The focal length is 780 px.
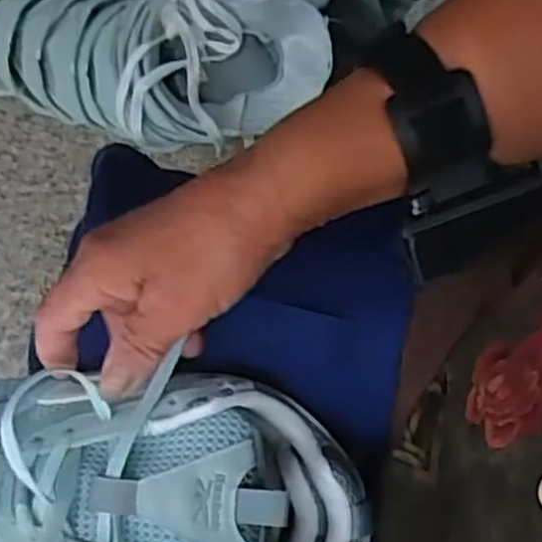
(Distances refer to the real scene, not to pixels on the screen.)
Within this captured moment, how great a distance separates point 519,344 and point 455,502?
0.073 metres

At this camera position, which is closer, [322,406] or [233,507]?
[233,507]

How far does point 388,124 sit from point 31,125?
0.804 m

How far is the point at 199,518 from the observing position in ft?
1.129

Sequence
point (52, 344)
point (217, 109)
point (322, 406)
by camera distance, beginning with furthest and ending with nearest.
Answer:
1. point (217, 109)
2. point (322, 406)
3. point (52, 344)

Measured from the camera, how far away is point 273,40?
87.1 cm

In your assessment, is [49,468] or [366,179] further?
[49,468]

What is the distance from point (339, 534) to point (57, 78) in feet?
2.399

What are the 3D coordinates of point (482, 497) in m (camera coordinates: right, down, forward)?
(0.087, 0.093, 0.311)

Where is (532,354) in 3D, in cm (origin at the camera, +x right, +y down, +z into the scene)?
(11.0, 3.5, 32.3)

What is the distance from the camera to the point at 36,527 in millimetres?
362

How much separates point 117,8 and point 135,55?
86 mm

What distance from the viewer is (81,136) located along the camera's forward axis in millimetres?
995

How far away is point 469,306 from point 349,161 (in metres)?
0.103

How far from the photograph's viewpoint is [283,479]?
402 millimetres

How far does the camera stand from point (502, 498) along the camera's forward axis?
303 millimetres

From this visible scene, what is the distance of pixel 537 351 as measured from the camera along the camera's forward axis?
0.320 m

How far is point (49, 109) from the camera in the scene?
3.267ft

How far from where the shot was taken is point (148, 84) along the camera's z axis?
881 mm

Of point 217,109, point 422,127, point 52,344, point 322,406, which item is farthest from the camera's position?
point 217,109

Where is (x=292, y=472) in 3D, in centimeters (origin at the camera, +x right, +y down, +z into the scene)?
(1.2, 10.5, 40.0)

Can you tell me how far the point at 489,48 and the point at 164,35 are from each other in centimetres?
64.2

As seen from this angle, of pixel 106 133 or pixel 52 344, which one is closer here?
pixel 52 344
